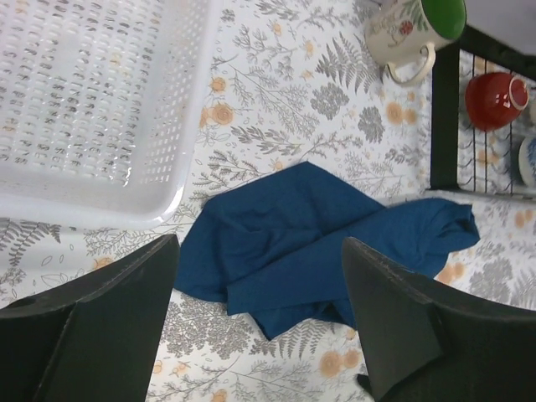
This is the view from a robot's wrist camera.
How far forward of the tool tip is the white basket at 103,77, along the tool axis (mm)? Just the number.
263
